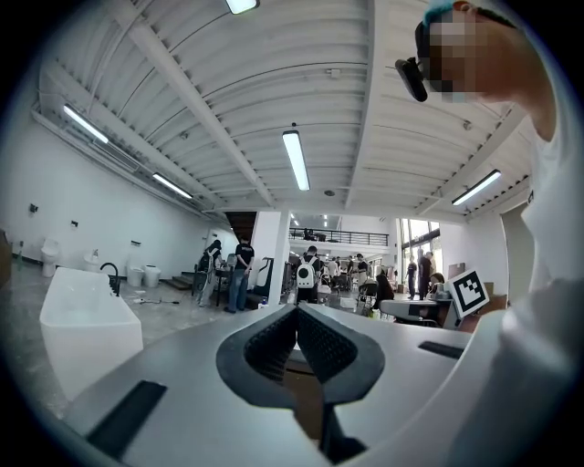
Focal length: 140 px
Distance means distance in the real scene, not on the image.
[INFO] line length the spot at pixel 338,173 to the spot at pixel 389,175: 0.91 metres.
[INFO] depth at the spot at pixel 378,172: 2.02 metres.
[INFO] which nearer the spot at pixel 338,173 vs the spot at pixel 373,119: The spot at pixel 373,119.
[INFO] range to the spot at pixel 324,201: 3.28 metres.
[INFO] the spot at pixel 324,201 → the spot at pixel 285,294 length: 2.80 metres.
[INFO] camera range to the spot at pixel 238,113: 1.32 metres.
[INFO] closer to viewer the spot at pixel 285,294 vs the spot at pixel 389,175: The spot at pixel 389,175.
